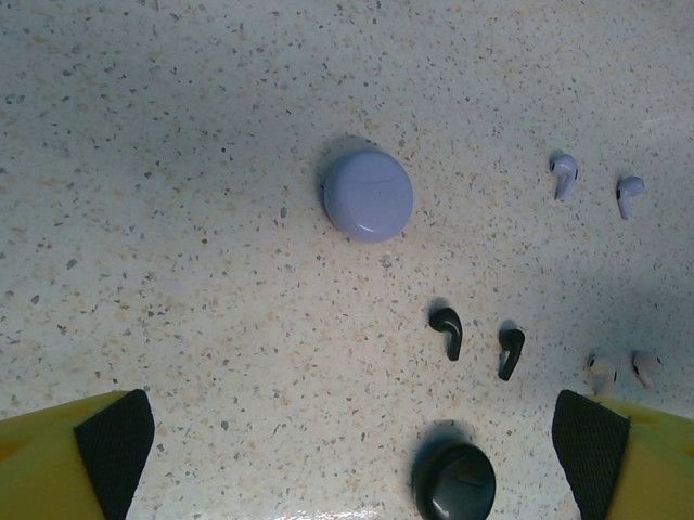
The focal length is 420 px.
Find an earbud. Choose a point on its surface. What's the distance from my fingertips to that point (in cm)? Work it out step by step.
Where the fingertips would meet: at (352, 414), depth ≈ 9.3 cm
Earbud: at (630, 186), depth ≈ 32.2 cm
Forward = object depth − fingertip depth = 32.2 − 9.3 = 22.9 cm
Right of the fingertips ≈ 21.8 cm
Down from the fingertips ≈ -9.0 cm
Distance = √(forward² + right² + down²) = √(22.9² + 21.8² + (-9.0)²) = 32.9 cm
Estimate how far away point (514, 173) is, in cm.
28.5
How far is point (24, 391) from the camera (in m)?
0.16
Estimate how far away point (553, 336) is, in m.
0.29
